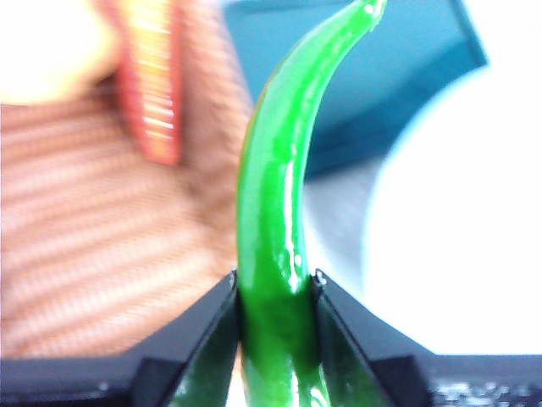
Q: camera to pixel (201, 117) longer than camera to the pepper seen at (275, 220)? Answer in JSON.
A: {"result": true}
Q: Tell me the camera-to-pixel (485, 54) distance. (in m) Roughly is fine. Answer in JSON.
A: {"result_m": 0.39}
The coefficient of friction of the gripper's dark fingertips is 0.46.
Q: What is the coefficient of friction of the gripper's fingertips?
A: 0.46
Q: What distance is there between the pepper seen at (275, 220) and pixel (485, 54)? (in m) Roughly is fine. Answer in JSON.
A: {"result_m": 0.39}
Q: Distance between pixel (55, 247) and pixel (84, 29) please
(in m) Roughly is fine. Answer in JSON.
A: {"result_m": 0.13}
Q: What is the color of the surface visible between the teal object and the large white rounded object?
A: Pale grey
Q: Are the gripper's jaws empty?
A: No, they are not.
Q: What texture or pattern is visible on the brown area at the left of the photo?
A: The brown area has a pattern of roughly parallel ridges or stripes.
